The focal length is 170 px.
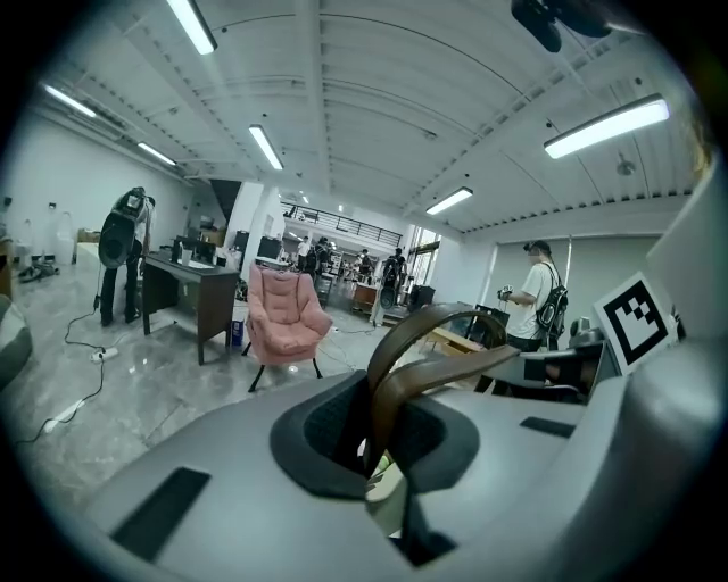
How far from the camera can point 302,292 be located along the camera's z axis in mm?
1607

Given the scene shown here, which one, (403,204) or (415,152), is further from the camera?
(403,204)

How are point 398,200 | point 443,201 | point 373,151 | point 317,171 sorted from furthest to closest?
1. point 398,200
2. point 317,171
3. point 443,201
4. point 373,151

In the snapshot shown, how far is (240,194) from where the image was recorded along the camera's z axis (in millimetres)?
3565

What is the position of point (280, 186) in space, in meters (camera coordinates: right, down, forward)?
(-2.024, -2.470, 3.523)

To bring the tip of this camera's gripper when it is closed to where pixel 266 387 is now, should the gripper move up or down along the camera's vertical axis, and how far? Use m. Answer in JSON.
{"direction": "down", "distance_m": 0.686}

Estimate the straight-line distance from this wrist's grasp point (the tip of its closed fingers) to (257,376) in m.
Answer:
1.327

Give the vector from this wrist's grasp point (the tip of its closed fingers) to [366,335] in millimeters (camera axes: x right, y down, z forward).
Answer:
(28, 723, 2689)

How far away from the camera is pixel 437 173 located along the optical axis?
2236 mm

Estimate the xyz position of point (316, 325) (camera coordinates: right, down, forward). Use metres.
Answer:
(-0.385, 0.292, 1.335)

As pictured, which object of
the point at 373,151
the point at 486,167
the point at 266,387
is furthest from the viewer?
the point at 373,151

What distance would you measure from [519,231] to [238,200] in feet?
21.131

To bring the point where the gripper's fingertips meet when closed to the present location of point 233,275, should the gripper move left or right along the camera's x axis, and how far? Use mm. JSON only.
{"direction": "left", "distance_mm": 1155}

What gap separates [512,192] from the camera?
6.236ft

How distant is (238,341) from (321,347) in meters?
0.929

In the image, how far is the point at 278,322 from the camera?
137.2 cm

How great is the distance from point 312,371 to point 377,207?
372.9cm

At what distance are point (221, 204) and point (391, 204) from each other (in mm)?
5150

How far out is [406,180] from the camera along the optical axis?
2685mm

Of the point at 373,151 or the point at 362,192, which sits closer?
the point at 373,151

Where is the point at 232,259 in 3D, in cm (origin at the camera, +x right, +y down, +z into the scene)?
(-298.5, -67.4, 329.6)

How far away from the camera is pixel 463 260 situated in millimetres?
4145

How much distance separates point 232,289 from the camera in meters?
1.315

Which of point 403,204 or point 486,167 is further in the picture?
point 403,204

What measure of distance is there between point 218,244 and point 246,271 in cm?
110.5

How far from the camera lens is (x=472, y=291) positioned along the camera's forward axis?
363.3cm

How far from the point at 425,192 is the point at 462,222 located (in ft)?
4.865
